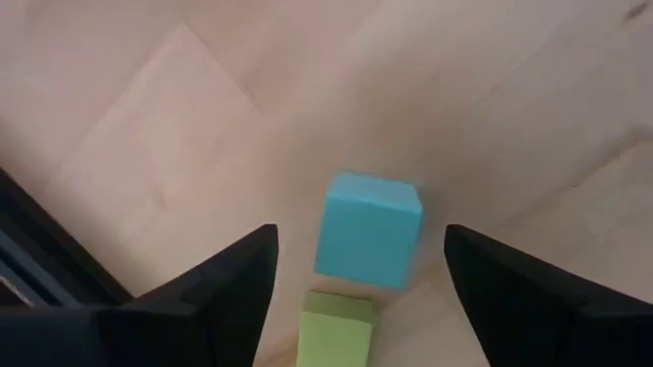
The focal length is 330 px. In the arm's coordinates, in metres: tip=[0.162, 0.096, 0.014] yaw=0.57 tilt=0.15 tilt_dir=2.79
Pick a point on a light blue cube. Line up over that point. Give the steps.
Light blue cube: pixel (369, 228)
Where the gripper would land: (359, 243)
Offset right in the picture: about 0.003 m
Offset up in the picture: about 0.007 m
Picture right, in the arm's axes = (cos(yaw), sin(yaw)) = (cos(0.57), sin(0.57)) = (0.842, 0.540)
Picture up, in the arm's axes = (-sin(yaw), cos(yaw)) = (-0.540, 0.842)
Move = offset right * picture right + offset up * picture up = 0.003 * (0.842, 0.540) + 0.007 * (-0.540, 0.842) = (-0.001, 0.008) m
New position = tip + move = (0.162, 0.096) + (-0.001, 0.008) = (0.161, 0.104) m
Length of the move = sqrt((-0.001)^2 + 0.008^2) = 0.008 m
Lined up before the move (within 0.02 m)? 0.008 < 0.02, so yes
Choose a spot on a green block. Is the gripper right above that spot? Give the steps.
Green block: pixel (337, 328)
Where the gripper would land: (359, 243)
Offset right in the picture: about -0.008 m
Offset up in the picture: about -0.041 m
Picture right, in the arm's axes = (cos(yaw), sin(yaw)) = (cos(0.57), sin(0.57)) = (0.842, 0.540)
Picture up, in the arm's axes = (-sin(yaw), cos(yaw)) = (-0.540, 0.842)
Move = offset right * picture right + offset up * picture up = -0.008 * (0.842, 0.540) + (-0.041) * (-0.540, 0.842) = (0.015, -0.039) m
New position = tip + move = (0.162, 0.096) + (0.015, -0.039) = (0.177, 0.057) m
Length of the move = sqrt(0.015^2 + (-0.039)^2) = 0.042 m
Lined up (within 0.02 m)? 0.042 >= 0.02, so no
